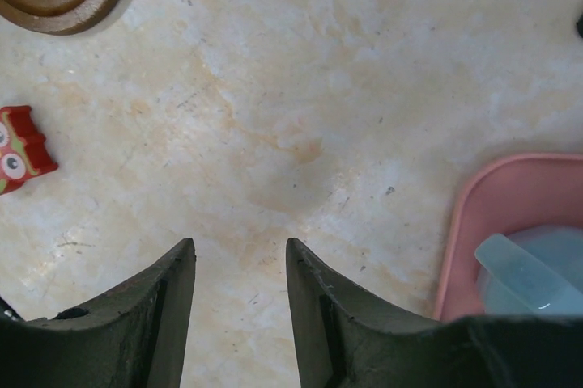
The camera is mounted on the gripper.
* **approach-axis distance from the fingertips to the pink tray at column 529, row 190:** 2.1 in.
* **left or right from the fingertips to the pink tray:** Right.
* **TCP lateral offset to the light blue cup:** Right 4.2 in.
